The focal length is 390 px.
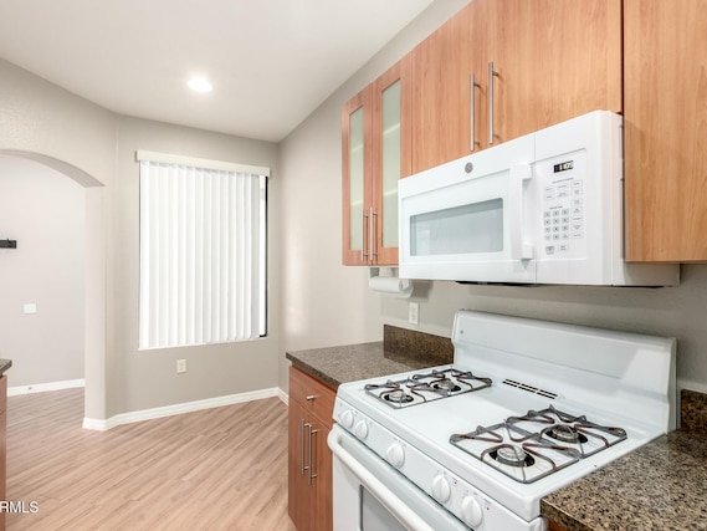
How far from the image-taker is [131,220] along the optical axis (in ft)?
10.8

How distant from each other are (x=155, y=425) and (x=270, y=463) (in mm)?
1228

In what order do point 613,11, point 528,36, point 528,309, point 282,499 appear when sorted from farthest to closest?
point 282,499
point 528,309
point 528,36
point 613,11

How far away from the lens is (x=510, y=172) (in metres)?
1.04

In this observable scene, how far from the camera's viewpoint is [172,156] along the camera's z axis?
338 cm

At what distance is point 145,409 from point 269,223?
2.02 meters

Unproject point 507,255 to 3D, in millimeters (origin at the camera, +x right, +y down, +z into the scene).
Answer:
(426, -28, 1081)

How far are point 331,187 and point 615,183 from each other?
2.19 meters

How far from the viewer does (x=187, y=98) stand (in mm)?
2901

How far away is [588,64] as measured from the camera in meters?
0.94

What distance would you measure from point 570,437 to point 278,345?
326 centimetres

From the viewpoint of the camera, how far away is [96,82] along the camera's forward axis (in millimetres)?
2634

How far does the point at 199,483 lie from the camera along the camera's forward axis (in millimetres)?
2367

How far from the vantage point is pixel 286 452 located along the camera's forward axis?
9.08ft

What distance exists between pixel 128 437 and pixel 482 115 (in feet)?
10.9

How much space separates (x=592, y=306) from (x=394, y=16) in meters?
1.69

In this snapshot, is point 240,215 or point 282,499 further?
point 240,215

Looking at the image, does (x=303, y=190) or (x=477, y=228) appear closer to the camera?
(x=477, y=228)

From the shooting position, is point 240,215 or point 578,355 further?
point 240,215

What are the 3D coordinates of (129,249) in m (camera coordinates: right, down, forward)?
(-1.90, -0.14, 3.27)

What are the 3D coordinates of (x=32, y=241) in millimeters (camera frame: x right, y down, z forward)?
(-3272, -241, 3907)

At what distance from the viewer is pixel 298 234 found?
11.4 feet

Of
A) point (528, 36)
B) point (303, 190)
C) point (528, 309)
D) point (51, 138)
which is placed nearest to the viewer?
point (528, 36)
